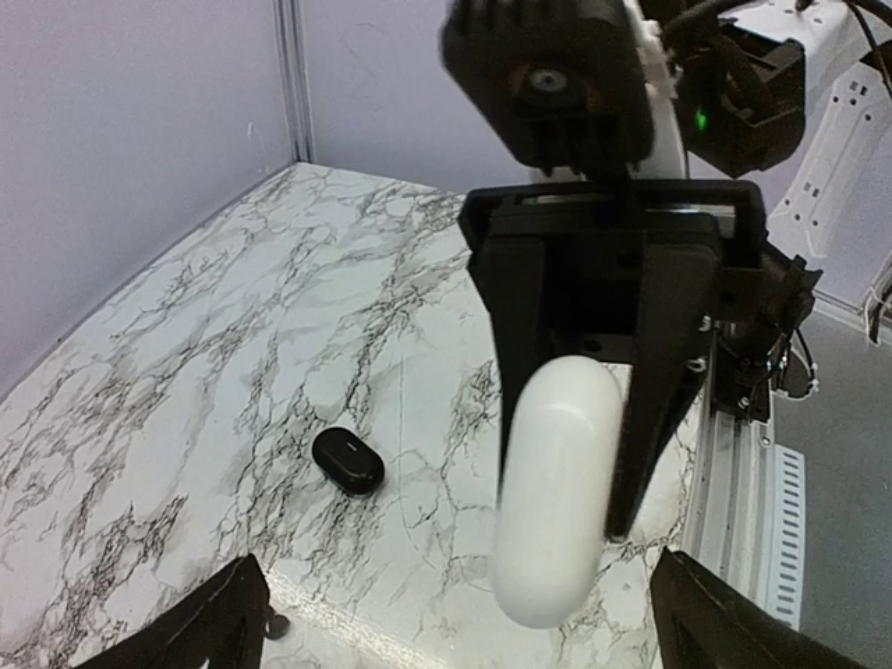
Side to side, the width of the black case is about 1.6 inches.
